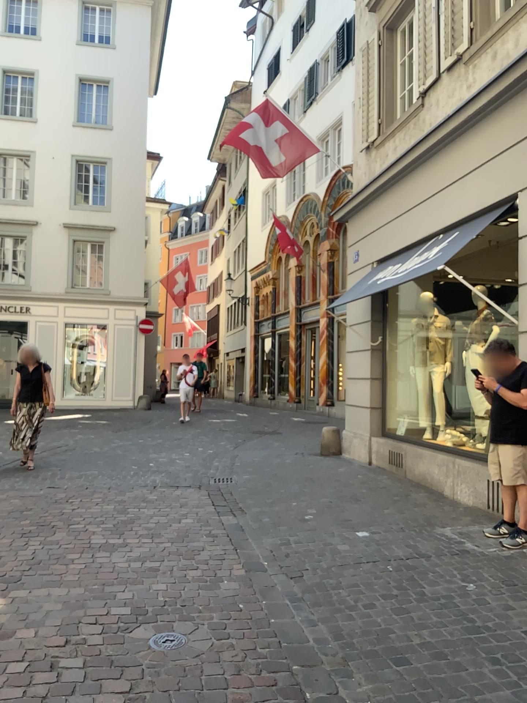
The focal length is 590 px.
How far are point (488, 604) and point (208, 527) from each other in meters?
2.27

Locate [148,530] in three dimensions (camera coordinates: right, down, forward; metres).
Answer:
(-0.92, 1.42, 4.66)

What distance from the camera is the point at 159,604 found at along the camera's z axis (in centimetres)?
327

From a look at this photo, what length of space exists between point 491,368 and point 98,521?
338 centimetres

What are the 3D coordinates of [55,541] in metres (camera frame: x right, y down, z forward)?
(-1.53, 1.40, 4.31)

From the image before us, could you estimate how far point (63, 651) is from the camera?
2.72 metres

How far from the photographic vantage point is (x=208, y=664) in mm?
2664

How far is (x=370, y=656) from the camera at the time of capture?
110 inches

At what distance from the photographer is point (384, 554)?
417 centimetres

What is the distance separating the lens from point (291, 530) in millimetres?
4793

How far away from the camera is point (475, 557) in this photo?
4.08 m

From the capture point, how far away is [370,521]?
498 cm

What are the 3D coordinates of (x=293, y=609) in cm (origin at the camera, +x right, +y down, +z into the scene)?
(16, 146, 331)

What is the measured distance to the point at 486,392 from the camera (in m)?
4.72
